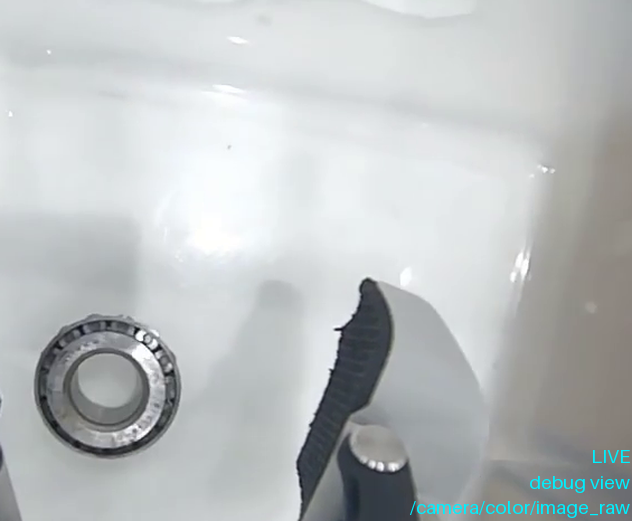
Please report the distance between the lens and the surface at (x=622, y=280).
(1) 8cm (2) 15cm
2
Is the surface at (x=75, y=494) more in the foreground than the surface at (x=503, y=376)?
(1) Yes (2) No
1
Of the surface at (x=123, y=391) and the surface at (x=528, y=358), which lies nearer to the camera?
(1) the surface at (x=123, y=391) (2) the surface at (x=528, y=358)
1
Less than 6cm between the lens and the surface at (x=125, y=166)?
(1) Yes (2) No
2
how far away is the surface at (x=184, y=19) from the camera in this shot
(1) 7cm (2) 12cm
2
